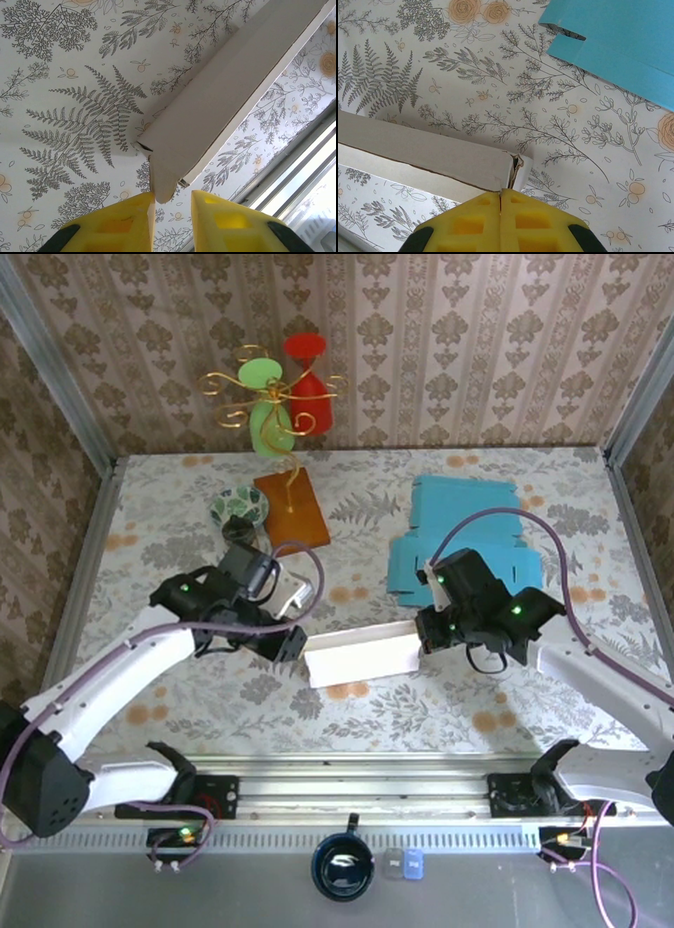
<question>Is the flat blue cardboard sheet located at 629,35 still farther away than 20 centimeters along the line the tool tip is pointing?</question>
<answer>No</answer>
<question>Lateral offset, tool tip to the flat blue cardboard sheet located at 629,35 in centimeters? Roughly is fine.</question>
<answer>Right 12 centimeters</answer>
